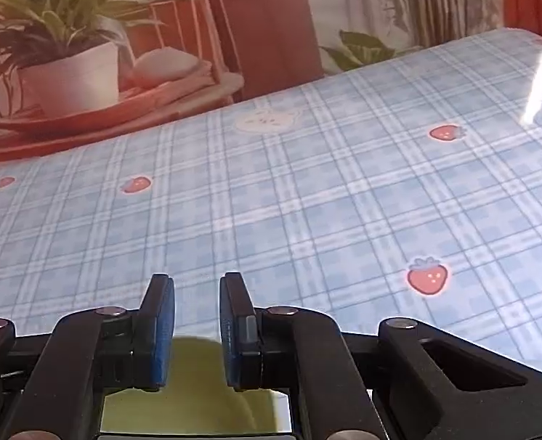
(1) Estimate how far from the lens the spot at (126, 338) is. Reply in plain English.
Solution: It's about 0.096 metres away.
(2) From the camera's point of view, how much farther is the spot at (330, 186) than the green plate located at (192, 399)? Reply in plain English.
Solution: The spot at (330, 186) sits 0.185 metres further back.
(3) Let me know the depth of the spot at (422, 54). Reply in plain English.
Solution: The spot at (422, 54) sits about 0.575 metres away.
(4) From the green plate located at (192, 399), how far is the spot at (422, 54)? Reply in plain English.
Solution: Around 0.480 metres.
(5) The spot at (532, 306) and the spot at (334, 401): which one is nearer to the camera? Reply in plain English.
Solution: The spot at (334, 401), it seems.
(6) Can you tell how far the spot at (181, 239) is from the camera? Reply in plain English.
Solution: The spot at (181, 239) sits about 0.403 metres away.
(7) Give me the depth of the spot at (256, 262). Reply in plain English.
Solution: Looks like 0.364 metres.
